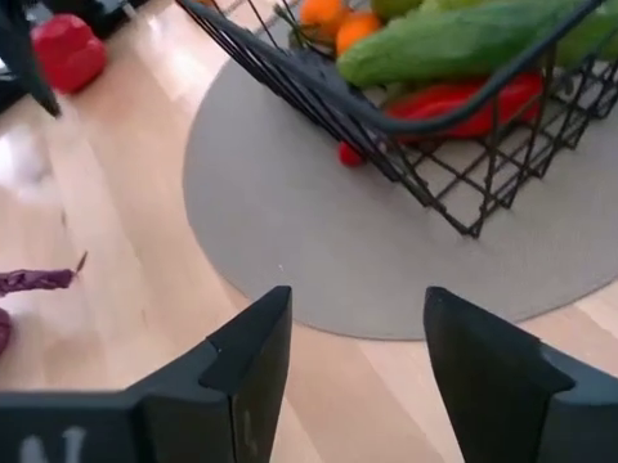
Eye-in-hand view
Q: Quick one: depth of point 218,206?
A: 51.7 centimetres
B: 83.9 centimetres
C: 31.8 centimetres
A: C
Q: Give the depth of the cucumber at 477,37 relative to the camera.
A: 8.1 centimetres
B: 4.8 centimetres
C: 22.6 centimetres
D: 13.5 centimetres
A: C
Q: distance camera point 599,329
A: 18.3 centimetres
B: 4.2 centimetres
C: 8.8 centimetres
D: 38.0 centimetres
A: A
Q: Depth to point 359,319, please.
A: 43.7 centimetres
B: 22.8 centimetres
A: B
